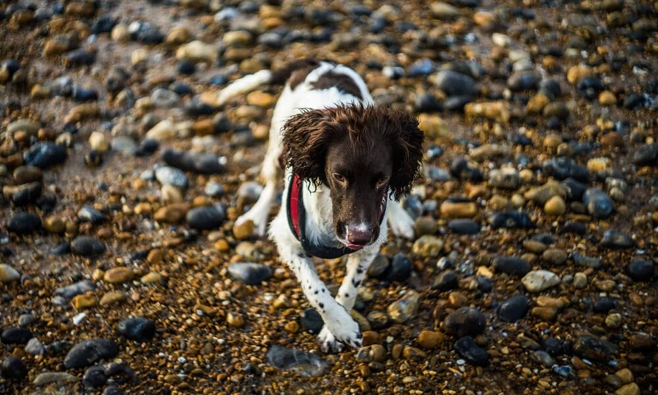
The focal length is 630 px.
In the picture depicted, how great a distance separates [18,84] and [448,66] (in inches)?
152

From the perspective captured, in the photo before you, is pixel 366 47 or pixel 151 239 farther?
pixel 366 47

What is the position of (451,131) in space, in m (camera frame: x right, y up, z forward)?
(1.00, 0.54, 5.09)

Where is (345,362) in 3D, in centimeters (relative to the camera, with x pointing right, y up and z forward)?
(9, -91, 346)

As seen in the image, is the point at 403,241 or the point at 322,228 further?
the point at 403,241

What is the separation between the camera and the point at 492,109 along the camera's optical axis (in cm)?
515

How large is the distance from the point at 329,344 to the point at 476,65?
323 cm

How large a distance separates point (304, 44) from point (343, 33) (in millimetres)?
414

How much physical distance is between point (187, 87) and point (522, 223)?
10.2 feet

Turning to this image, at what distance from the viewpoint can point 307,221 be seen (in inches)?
135

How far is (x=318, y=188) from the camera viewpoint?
330cm

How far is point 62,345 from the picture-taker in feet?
11.2

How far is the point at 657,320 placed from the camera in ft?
11.6

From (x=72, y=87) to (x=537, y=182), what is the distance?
401 centimetres

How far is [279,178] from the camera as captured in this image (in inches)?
177

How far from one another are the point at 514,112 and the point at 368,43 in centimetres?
165

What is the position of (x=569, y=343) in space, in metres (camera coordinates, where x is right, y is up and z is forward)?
(1.32, -0.80, 3.44)

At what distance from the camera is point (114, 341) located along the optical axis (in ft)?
11.3

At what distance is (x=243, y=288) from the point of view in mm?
3914

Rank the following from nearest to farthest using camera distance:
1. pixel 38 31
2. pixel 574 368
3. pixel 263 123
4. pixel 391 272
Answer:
pixel 574 368 < pixel 391 272 < pixel 263 123 < pixel 38 31

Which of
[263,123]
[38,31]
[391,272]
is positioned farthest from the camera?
[38,31]

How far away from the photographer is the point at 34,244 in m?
4.11

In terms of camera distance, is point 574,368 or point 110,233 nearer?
point 574,368
